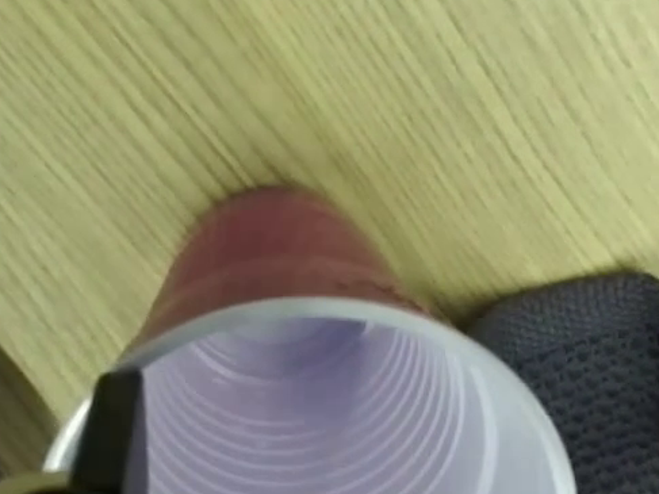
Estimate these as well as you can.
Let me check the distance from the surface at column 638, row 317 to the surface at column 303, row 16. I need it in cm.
Best guess: 12.6 cm.

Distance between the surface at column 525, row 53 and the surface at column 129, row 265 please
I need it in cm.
12.2 cm

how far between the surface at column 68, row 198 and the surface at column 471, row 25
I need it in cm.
That's roughly 11.8 cm.

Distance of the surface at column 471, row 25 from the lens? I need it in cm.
Roughly 26.8 cm from the viewpoint.

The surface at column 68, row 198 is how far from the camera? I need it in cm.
It's about 27.3 cm away.

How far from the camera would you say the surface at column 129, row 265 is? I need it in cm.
About 28.0 cm.

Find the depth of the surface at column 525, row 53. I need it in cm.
That's 27.1 cm.

